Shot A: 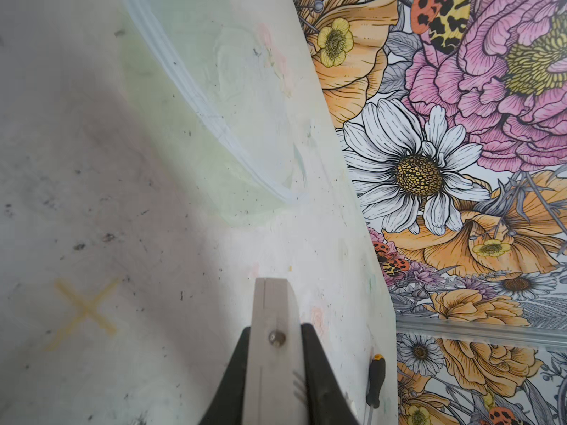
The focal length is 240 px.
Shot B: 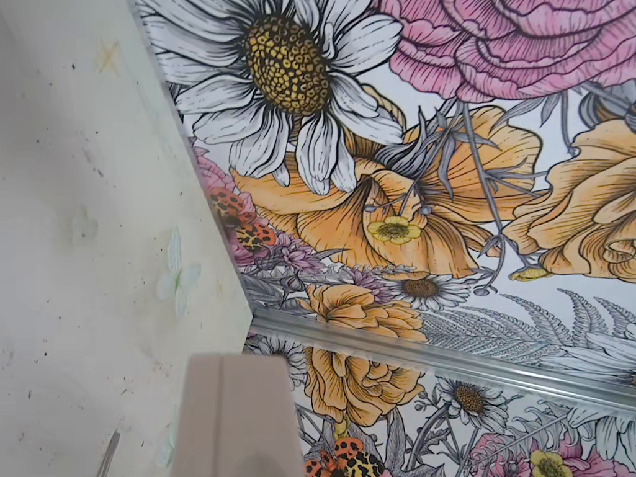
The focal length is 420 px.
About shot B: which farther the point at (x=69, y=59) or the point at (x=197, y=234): point at (x=197, y=234)
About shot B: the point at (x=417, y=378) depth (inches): 33.1
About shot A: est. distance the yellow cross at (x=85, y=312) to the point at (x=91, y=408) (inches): 1.5
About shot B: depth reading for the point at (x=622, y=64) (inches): 15.0
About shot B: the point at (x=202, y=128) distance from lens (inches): 19.8
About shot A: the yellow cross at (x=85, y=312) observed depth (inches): 4.0
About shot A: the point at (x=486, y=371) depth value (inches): 27.7
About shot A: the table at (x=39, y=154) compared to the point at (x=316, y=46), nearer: table at (x=39, y=154)
